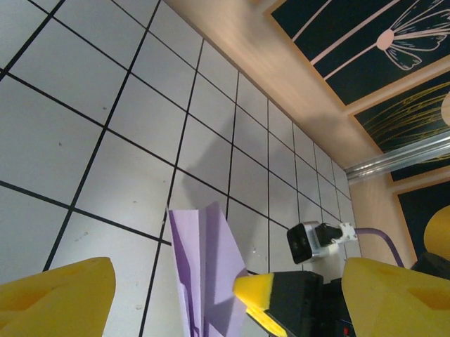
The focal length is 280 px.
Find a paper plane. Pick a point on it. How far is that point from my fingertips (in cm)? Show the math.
Where the fingertips would meet: at (227, 271), depth ~ 9.4 cm
Paper plane: at (208, 266), depth ~ 26.3 cm
Ahead = object depth - fingertip depth = 26.3 - 9.4 = 16.9 cm
Right of the fingertips ~ -1.6 cm
Down from the fingertips ~ 5.7 cm
Straight-line distance = sqrt(ahead**2 + right**2 + down**2) = sqrt(16.9**2 + (-1.6)**2 + 5.7**2) = 17.9 cm
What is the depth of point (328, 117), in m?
0.722
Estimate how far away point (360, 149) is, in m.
0.823
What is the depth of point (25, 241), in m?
0.222
